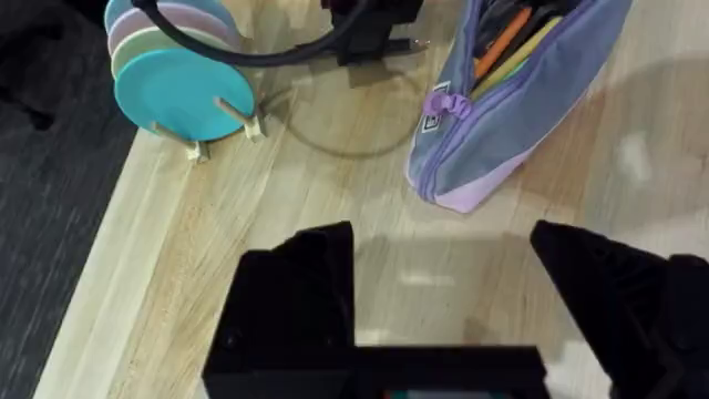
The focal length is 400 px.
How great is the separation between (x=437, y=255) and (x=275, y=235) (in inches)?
6.00

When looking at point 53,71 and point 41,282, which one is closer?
point 41,282

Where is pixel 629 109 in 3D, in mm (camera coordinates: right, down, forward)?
(225, -76, 326)

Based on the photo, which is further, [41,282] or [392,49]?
[41,282]

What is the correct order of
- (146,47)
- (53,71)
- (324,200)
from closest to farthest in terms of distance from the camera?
1. (146,47)
2. (324,200)
3. (53,71)

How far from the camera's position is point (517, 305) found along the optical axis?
318 mm

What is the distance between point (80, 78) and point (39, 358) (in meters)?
1.12

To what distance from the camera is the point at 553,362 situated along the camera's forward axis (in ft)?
0.99

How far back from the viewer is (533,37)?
0.33 m

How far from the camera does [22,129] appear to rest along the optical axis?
5.677ft

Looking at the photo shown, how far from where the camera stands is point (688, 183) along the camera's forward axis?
304mm

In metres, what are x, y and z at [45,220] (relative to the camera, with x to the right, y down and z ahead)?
(-1.209, 0.065, 1.596)

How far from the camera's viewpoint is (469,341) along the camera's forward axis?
322 mm

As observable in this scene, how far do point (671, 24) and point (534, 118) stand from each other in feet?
0.53

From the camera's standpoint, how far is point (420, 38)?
0.39 meters

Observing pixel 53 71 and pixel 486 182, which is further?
pixel 53 71

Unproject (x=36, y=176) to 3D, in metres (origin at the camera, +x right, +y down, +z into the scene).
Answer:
(-1.296, -0.111, 1.657)

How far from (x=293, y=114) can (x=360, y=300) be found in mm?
195

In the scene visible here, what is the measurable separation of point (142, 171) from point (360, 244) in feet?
0.86

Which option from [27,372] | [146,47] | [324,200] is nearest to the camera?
[146,47]

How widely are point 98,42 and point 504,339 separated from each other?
2.01 meters

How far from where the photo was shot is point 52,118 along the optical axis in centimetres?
169.8

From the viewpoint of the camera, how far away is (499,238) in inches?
13.05
